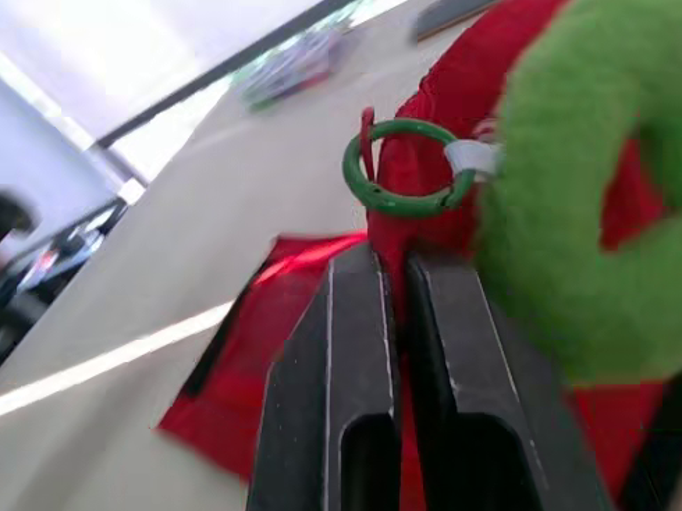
(1) At what distance from the camera does the spot at (627,315) appear?
(A) 230 millimetres
(B) 139 millimetres
(C) 382 millimetres
(D) 83 millimetres
Solution: D
(2) Which is the more faraway one, the spot at (305,56) or the spot at (625,36)?
(A) the spot at (625,36)
(B) the spot at (305,56)
Solution: B
(3) camera to the spot at (472,34) distance pls
(A) 223 millimetres
(B) 112 millimetres
(C) 444 millimetres
Solution: B
